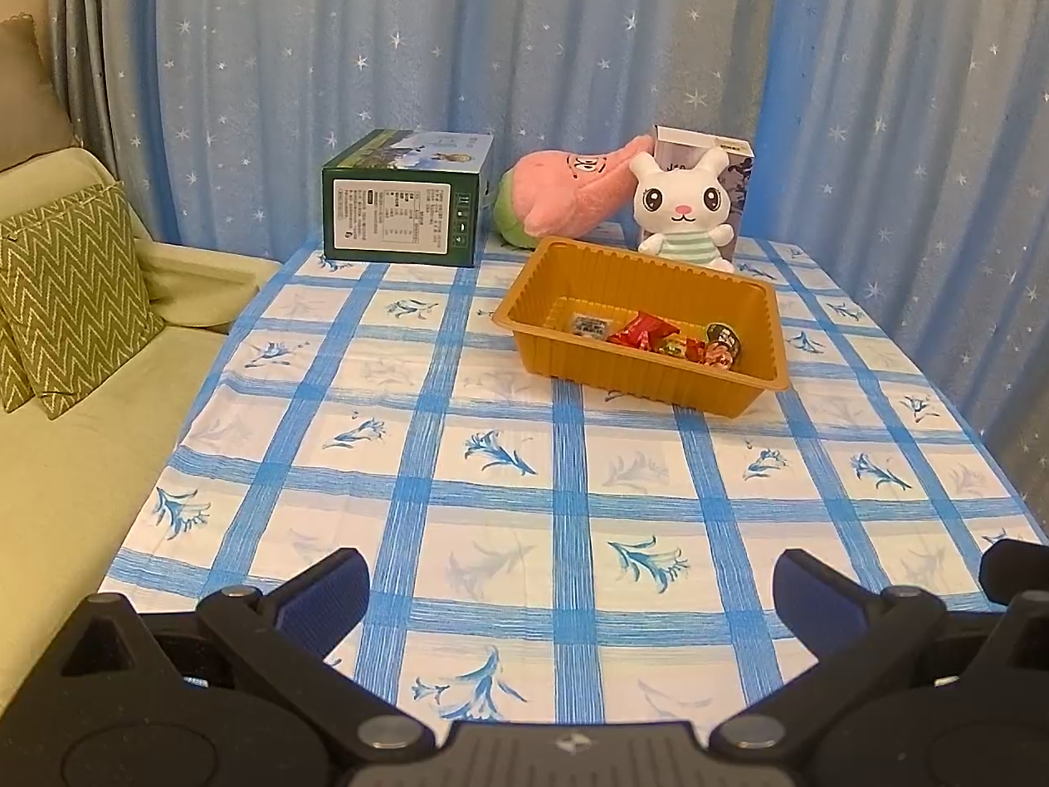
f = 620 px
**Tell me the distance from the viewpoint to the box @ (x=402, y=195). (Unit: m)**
0.721 m.

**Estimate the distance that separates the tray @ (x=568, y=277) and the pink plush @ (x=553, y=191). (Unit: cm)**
15.8 cm.

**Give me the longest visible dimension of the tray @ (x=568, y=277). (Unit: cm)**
27.4 cm.

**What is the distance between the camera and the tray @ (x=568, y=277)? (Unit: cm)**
71.5 cm.

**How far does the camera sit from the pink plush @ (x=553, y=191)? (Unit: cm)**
79.3 cm.

